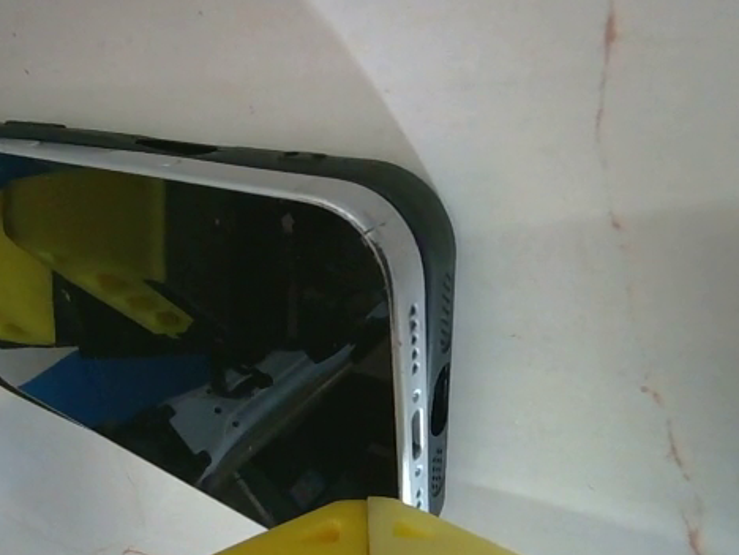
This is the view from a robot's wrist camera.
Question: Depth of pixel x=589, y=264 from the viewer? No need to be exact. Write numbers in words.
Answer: Eight centimetres.

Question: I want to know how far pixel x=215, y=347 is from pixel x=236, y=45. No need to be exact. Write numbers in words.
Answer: Five centimetres.

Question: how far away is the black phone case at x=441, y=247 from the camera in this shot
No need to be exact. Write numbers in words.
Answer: Nine centimetres.

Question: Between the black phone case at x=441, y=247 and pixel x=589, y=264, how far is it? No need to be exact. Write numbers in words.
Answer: Two centimetres.

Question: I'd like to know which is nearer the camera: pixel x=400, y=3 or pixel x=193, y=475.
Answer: Pixel x=400, y=3.

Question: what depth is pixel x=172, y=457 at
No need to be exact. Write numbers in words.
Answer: Fourteen centimetres.

